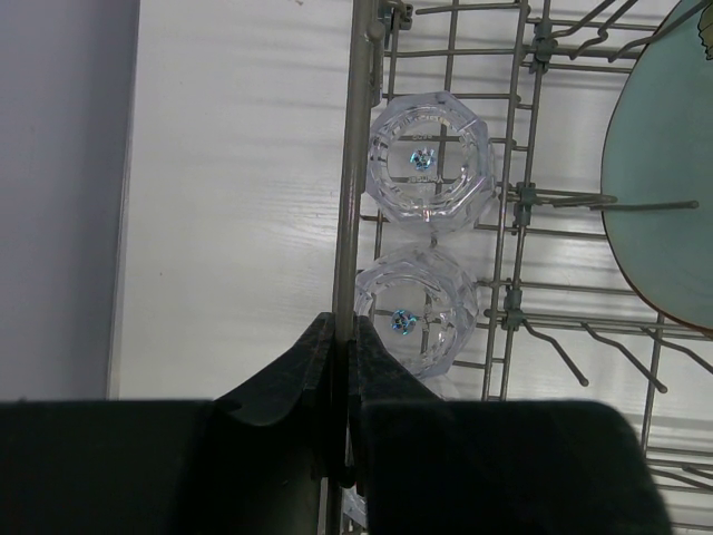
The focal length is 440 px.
1. Please report the distance between the lens and point (243, 130). Answer in m. Digits only.
0.353
2. Depth of point (377, 435) from the viewer (m)? Digits only.
0.033
3. What's the distance from my viewpoint to point (335, 176) (m)? Digits only.
0.351
4. Report the depth value at point (477, 174). Answer in m. Digits only.
0.218
5. what is distance of point (566, 354) to the camera
Answer in m. Digits only.
0.345
6. Say the depth of point (335, 68). Answer in m. Digits only.
0.346
7. the depth at point (541, 39) (m)? Digits only.
0.300
